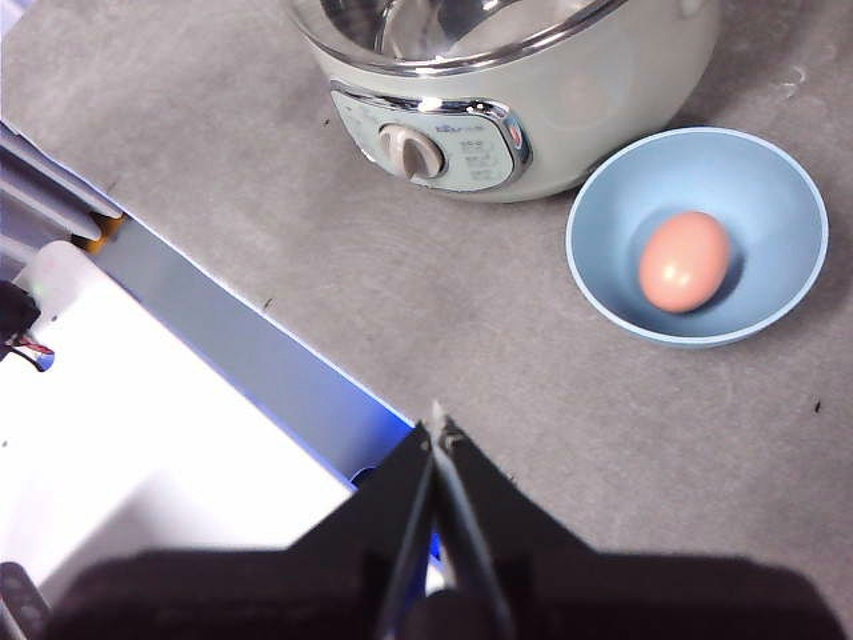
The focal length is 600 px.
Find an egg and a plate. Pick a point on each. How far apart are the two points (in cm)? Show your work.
Egg: pixel (684, 262), depth: about 31.5 cm
Plate: pixel (600, 287), depth: about 33.3 cm
Difference across the image: about 4.0 cm
Depth difference = 33.3 - 31.5 = 1.8 cm
Total distance = sqrt(difference across the image^2 + depth difference^2) = sqrt(4.0^2 + 1.8^2) = 4.4 cm
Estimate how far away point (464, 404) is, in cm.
36.3
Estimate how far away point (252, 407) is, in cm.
41.4
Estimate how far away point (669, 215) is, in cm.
35.1
